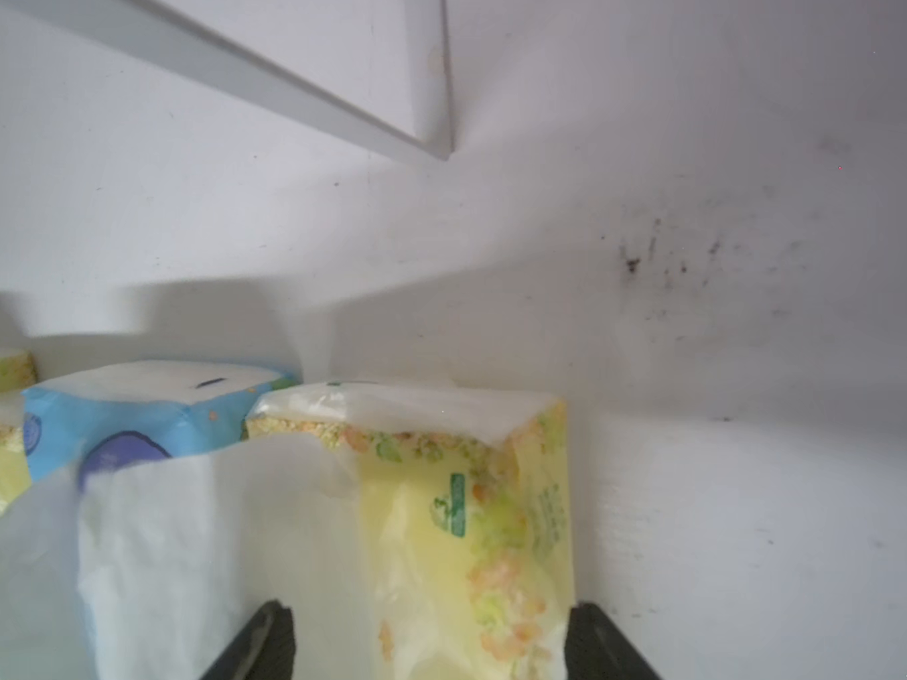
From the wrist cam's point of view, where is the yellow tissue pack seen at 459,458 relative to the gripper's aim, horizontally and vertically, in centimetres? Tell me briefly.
0.9 centimetres right and 1.8 centimetres up should do it.
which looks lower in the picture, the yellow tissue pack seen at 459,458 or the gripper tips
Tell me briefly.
The gripper tips are lower in the picture.
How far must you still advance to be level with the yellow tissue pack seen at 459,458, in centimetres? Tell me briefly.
Around 3.1 centimetres to go.
